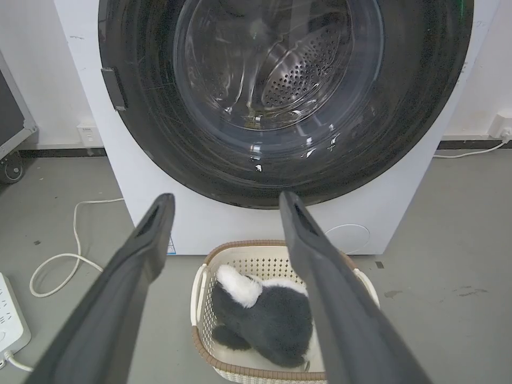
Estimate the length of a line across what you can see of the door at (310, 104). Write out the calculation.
Actual size ≈ 47.6 cm
Opposite edges: (114, 104), (444, 104)
Apparent size = 444 - 114 = 330 px
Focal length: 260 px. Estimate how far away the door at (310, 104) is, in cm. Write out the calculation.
Distance = focal length * actual size / apparent size = 260 * 47.6 / 330 = 37.5 cm
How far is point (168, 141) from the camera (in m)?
0.434
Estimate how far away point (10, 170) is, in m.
0.999
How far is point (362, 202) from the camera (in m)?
0.536
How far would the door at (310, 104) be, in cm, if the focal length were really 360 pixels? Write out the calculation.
Distance = focal length * actual size / apparent size = 360 * 47.6 / 330 = 51.9 cm
